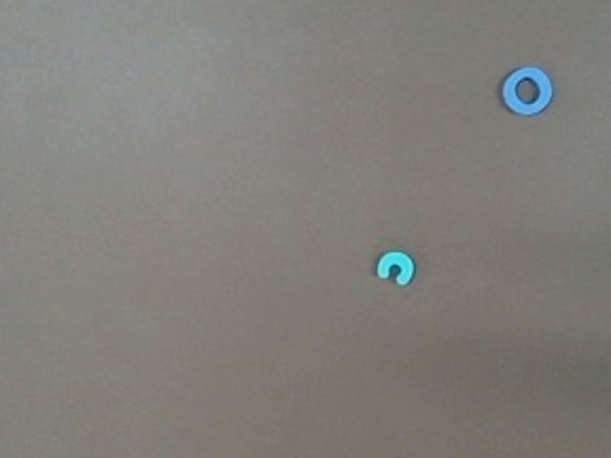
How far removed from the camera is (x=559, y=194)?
1.906ft

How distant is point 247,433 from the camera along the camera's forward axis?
0.61 m

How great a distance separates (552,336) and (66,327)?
1.168 ft

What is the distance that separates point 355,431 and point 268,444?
66 millimetres

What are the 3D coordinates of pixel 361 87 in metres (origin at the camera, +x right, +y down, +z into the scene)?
(0.040, -0.099, 0.580)

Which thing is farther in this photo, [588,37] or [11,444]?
[11,444]

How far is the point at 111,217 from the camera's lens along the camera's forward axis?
1.968ft

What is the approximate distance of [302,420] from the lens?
609mm

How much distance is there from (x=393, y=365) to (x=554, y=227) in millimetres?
153

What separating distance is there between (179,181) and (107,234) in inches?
2.60

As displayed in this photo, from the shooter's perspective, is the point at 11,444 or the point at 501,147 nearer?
the point at 501,147

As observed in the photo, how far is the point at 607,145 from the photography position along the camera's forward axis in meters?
0.57

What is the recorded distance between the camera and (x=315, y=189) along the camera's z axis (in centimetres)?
59.0

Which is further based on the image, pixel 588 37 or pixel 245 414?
pixel 245 414

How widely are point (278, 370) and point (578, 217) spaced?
243 millimetres

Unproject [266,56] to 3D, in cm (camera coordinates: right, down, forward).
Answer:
(-2.7, -12.2, 58.1)

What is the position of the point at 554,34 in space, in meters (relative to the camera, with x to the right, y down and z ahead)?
(0.174, -0.135, 0.569)

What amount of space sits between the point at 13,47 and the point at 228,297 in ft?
0.77

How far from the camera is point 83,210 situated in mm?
600

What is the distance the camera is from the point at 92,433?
2.030 ft

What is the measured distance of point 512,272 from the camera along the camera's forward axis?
589 mm
